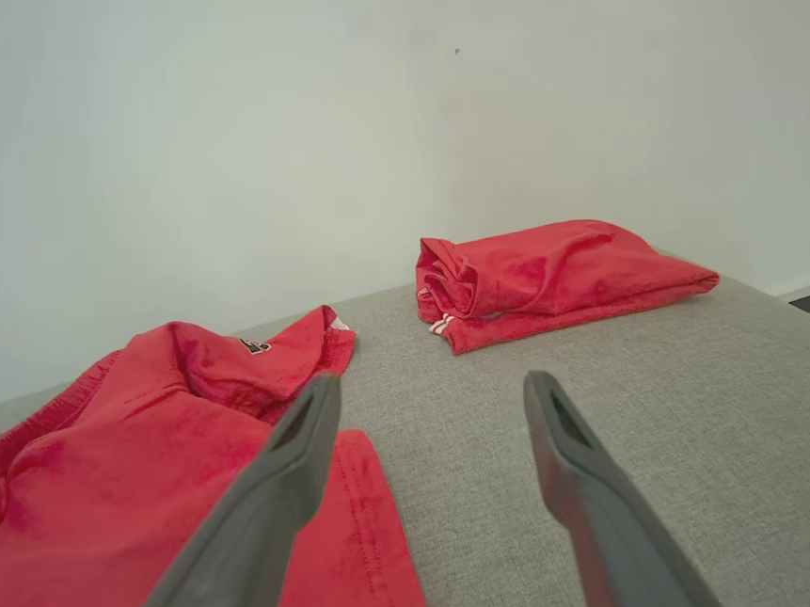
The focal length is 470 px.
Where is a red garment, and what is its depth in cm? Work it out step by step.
Position in the image: (533, 280)
Endpoints: (417, 299), (697, 265)
Size in the image = sqrt((697 - 417)^2 + (299 - 265)^2) = 282 px
Physical size ≈ 21.5 cm
Depth = focal length * physical size / size in the image = 470 * 21.5 / 282 = 35.8 cm
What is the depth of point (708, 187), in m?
0.675
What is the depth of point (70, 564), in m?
0.187
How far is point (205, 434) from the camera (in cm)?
23.0
